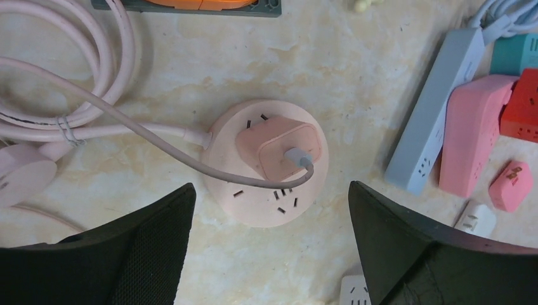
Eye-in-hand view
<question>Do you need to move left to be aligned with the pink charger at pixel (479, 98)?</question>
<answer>No.</answer>
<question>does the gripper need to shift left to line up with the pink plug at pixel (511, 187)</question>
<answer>No.</answer>
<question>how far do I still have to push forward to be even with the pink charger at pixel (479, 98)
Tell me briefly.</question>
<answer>The axial distance from the jaws to the pink charger at pixel (479, 98) is 112 millimeters.</answer>
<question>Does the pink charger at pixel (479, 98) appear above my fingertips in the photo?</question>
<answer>Yes.</answer>
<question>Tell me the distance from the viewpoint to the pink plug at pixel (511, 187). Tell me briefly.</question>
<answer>The pink plug at pixel (511, 187) lies at roughly 374 millimeters from the camera.</answer>
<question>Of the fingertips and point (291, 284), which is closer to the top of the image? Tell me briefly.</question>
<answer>The fingertips are closer to the top edge than point (291, 284).</answer>
